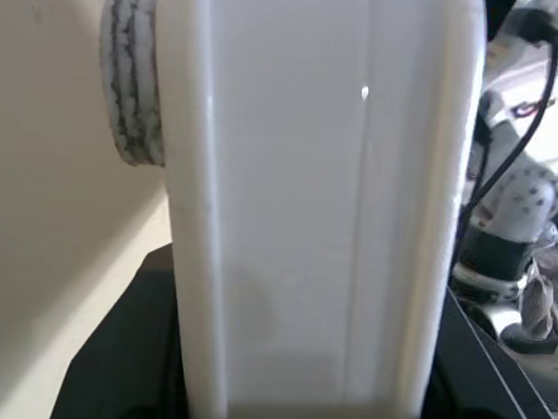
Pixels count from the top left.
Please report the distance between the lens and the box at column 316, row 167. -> 5.6 centimeters
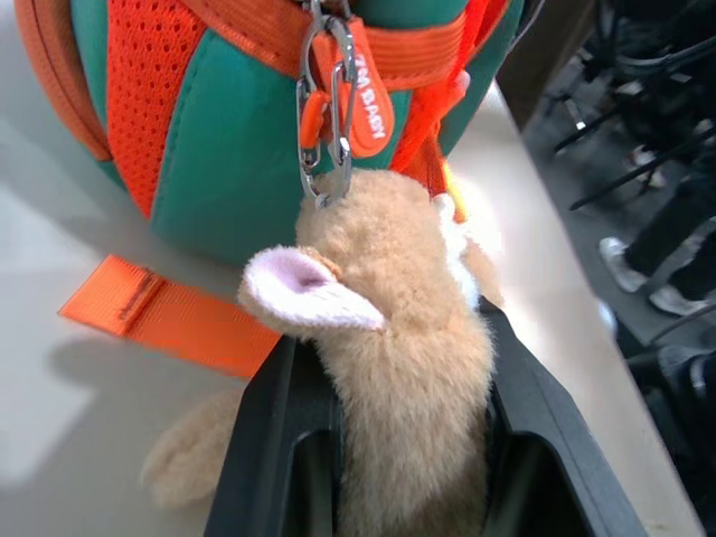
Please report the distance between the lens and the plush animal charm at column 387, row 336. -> 6.3 centimeters
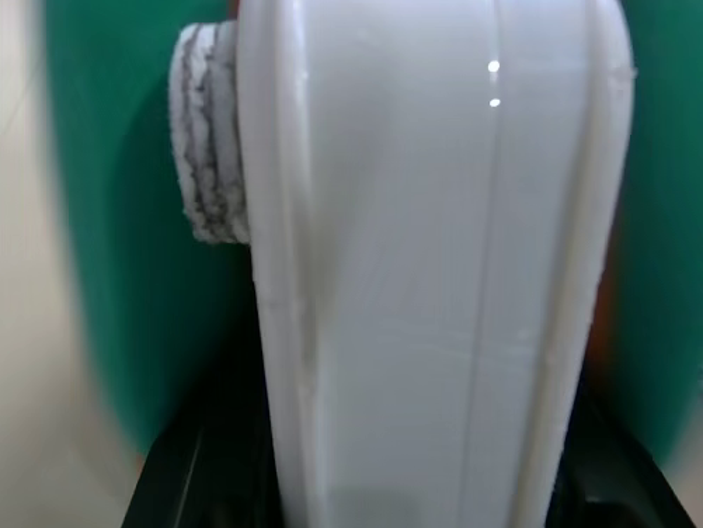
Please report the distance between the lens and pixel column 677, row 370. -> 6.5 centimeters
